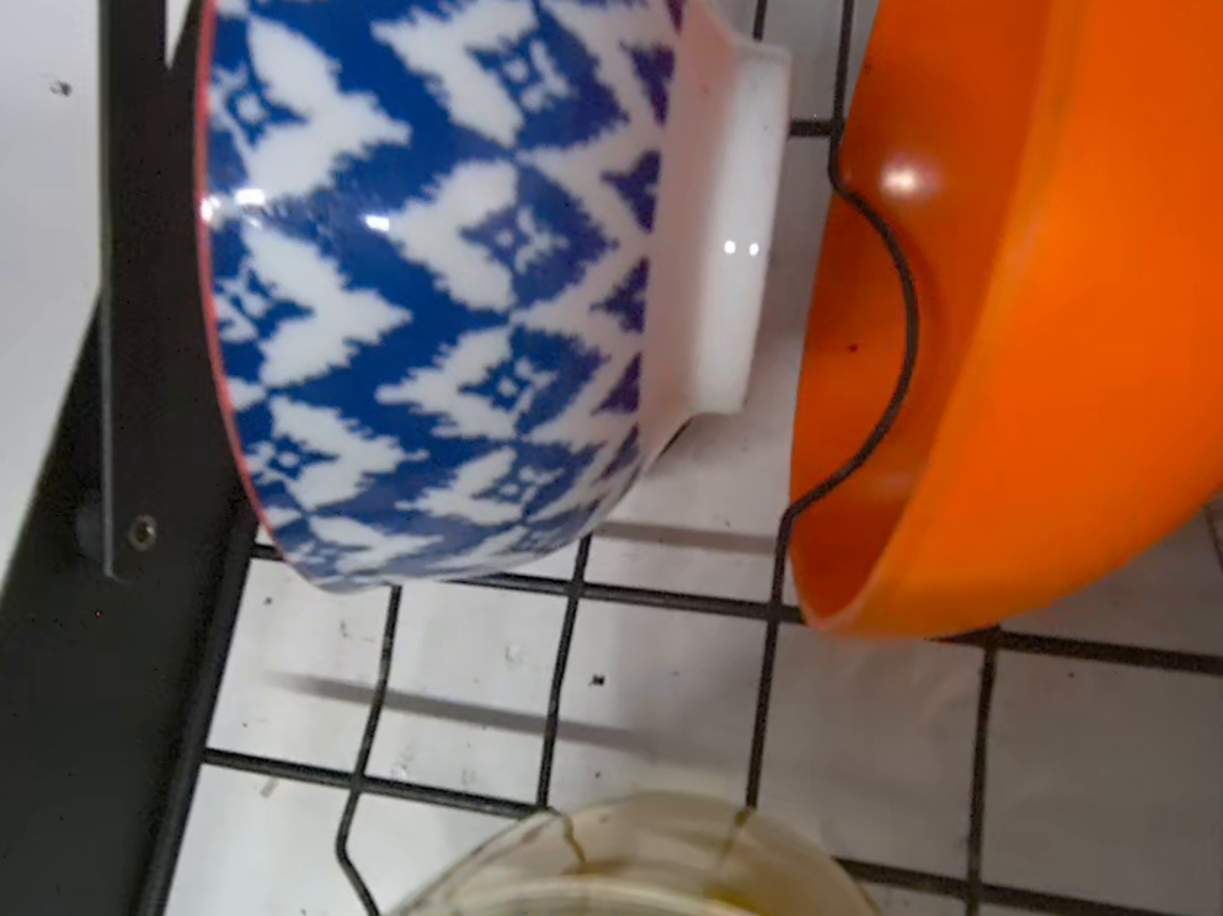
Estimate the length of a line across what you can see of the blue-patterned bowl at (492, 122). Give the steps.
True size ~ 6.7 cm
Edge pixels: (199, 120), (778, 168)
Apparent size = sqrt((778 - 199)**2 + (168 - 120)**2) = 581 px
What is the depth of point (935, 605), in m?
0.11
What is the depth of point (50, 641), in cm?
14.9
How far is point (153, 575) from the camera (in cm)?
16.5
